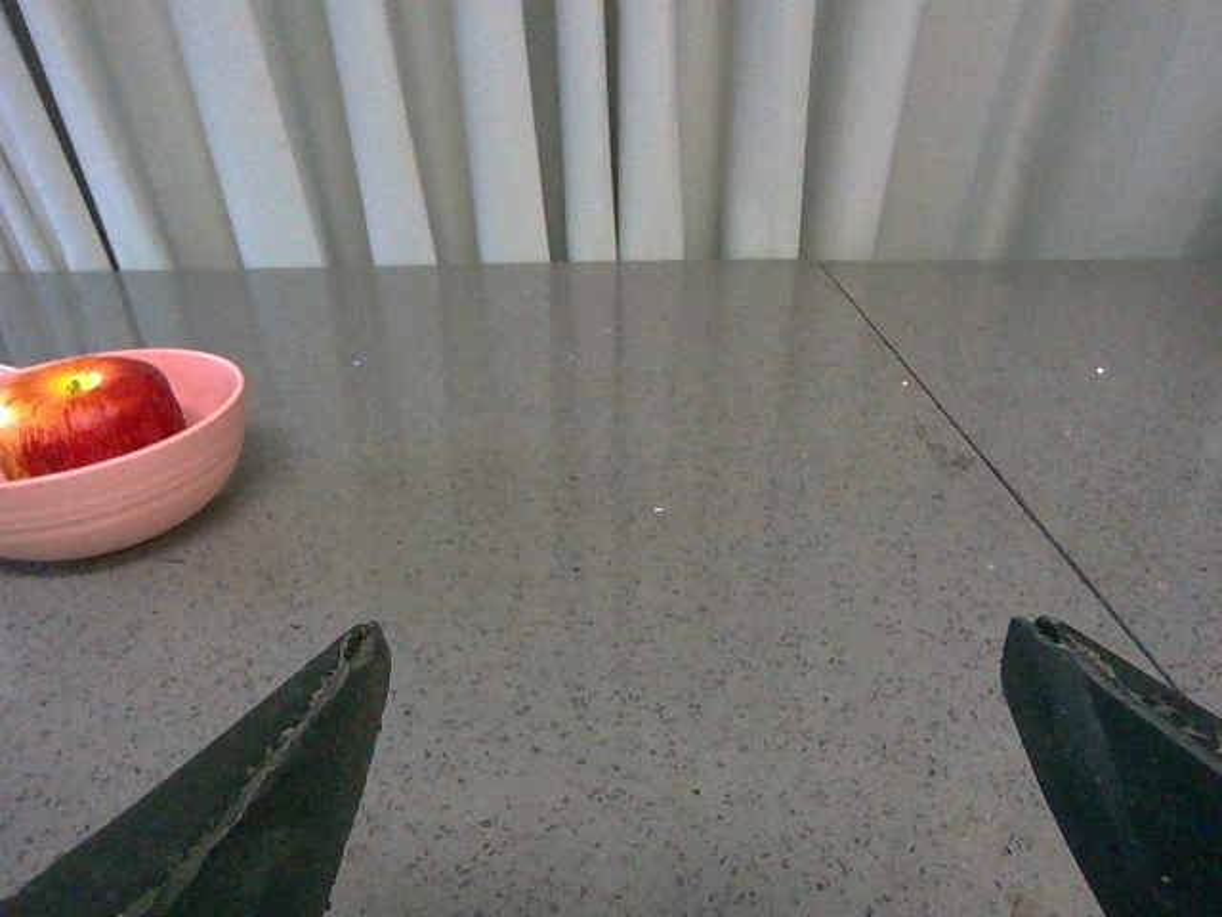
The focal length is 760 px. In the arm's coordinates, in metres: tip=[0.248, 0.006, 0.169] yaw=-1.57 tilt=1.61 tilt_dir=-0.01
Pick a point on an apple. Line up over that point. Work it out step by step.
Apple: pixel (86, 413)
Spot straight below the gripper: below the image
Gap right in the image ≈ -0.222 m
Gap up in the image ≈ 0.201 m
Image right, in the arm's axes = (cos(yaw), sin(yaw)) = (cos(-1.57), sin(-1.57)) = (0.001, -1.000)
Image up, in the arm's axes = (-sin(yaw), cos(yaw)) = (1.000, 0.001)
Move = gap right × image right + gap up × image up = -0.222 × (0.001, -1.000) + 0.201 × (1.000, 0.001) = (0.201, 0.222) m
New position = tip + move = (0.248, 0.006) + (0.201, 0.222) = (0.449, 0.228) m
Length of the move = √(0.201² + 0.222²) = 0.299 m
Already lined up (within 0.02 m)? 0.299 ≥ 0.02, so no
